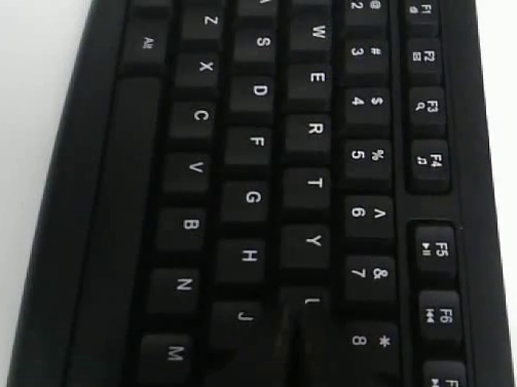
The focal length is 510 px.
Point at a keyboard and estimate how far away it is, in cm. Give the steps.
Pixel: (262, 154)
Edges: (34, 248), (495, 218)
Apparent size = √((495 − 34)² + (248 − 218)²) = 462 px
Real size ≈ 14.3 cm
Distance from the camera = focal length × real size ÷ apparent size = 510 × 14.3 ÷ 462 = 15.8 cm
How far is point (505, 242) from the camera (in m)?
0.17
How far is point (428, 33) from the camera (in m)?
0.17
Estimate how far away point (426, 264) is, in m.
0.15
